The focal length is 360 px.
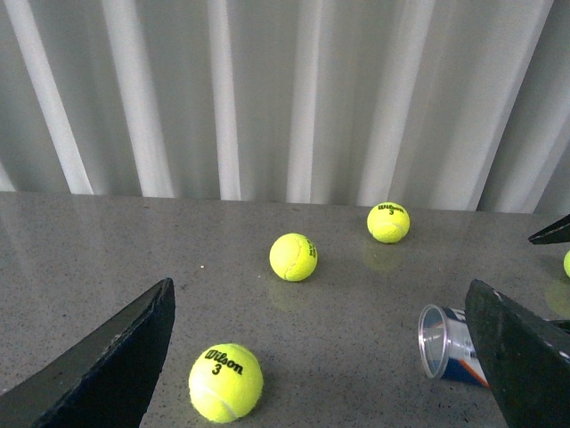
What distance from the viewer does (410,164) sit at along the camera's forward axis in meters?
0.668

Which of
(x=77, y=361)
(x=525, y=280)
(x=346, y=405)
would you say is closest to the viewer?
(x=77, y=361)

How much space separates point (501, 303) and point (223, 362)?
0.276 metres

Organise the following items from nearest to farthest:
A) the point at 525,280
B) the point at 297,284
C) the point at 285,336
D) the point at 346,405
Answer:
the point at 346,405 < the point at 285,336 < the point at 297,284 < the point at 525,280

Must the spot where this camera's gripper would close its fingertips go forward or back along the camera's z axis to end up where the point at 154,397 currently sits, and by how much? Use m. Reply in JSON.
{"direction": "forward", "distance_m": 0.248}

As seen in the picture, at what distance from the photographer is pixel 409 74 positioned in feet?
1.883

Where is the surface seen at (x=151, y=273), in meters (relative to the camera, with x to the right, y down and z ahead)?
(-0.190, 0.077, 0.509)

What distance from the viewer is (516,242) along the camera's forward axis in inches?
25.03

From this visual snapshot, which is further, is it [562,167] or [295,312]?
[562,167]

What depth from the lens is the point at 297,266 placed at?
47.7 centimetres

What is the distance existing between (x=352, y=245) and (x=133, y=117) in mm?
440

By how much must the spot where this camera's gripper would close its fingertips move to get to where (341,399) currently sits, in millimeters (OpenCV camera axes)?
(49, 162, 257)

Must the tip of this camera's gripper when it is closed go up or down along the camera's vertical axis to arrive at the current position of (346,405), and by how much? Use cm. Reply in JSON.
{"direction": "down", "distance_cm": 16.5}

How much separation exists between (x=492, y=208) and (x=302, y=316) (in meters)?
0.517

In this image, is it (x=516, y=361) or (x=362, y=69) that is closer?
(x=516, y=361)

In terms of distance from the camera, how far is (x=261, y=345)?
411mm

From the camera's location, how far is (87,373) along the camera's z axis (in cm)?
6.4

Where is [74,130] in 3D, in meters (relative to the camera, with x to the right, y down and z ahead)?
(-0.371, -0.157, 0.623)

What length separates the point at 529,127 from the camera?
2.091 feet

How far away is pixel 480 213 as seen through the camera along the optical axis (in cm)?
72.1

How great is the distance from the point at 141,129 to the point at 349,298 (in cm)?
45.8

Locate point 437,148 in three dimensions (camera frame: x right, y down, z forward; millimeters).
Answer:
(288, -133, 665)

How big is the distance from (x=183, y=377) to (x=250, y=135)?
16.58 inches

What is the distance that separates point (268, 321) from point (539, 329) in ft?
1.270

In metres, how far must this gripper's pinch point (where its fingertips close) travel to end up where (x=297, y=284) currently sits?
0.409

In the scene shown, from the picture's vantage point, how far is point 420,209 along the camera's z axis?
2.371 feet

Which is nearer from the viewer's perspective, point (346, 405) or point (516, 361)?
point (516, 361)
